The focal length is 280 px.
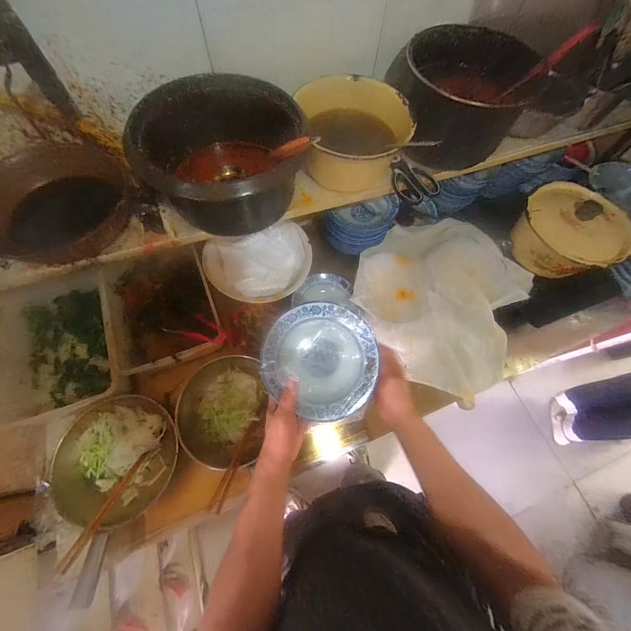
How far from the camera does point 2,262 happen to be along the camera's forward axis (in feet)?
1.383

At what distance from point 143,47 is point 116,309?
1.519 feet

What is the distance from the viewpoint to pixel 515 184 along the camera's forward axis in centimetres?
81.1

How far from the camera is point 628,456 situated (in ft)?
4.379

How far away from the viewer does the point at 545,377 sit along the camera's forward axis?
1388 mm

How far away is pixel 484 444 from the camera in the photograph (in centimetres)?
142.0

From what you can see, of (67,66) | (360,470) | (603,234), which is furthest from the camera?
(360,470)

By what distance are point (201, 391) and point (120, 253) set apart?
313 mm

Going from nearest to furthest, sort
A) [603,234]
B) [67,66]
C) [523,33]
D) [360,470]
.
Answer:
[67,66]
[523,33]
[603,234]
[360,470]

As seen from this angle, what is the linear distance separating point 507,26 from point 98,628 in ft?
5.024

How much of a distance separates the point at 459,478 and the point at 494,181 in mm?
765

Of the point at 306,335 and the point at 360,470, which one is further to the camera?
the point at 360,470

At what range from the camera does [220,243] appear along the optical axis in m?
0.712

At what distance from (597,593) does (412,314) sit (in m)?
1.286

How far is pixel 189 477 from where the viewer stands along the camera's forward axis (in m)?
0.643

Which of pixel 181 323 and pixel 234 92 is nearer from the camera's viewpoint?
pixel 234 92

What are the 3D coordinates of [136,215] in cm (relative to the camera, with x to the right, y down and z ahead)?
(-30.5, -17.0, 48.0)

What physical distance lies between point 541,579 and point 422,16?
33.75 inches

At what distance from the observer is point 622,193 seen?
0.825 meters

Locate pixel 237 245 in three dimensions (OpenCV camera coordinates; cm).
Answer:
(-20.3, -18.2, 73.5)

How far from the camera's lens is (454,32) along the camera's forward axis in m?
0.506

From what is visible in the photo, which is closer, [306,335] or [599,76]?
[306,335]

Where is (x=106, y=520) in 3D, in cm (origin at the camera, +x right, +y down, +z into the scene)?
(-36.8, 36.0, 49.5)
